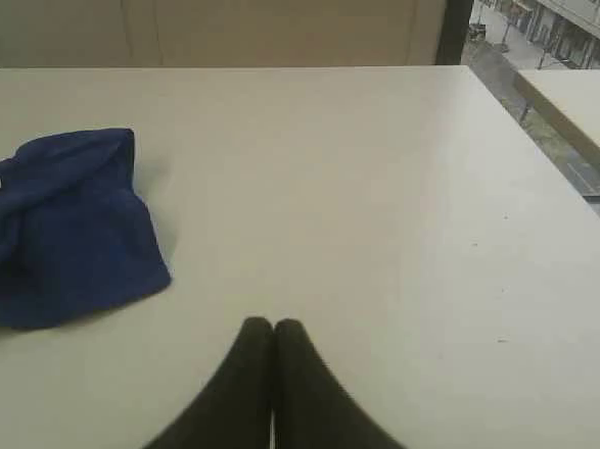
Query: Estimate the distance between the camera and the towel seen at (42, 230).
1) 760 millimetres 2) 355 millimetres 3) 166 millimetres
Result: 2
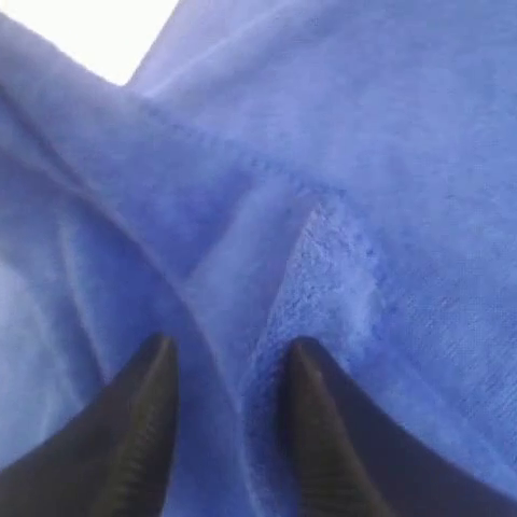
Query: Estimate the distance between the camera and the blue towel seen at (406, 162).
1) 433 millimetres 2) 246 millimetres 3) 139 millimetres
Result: 3
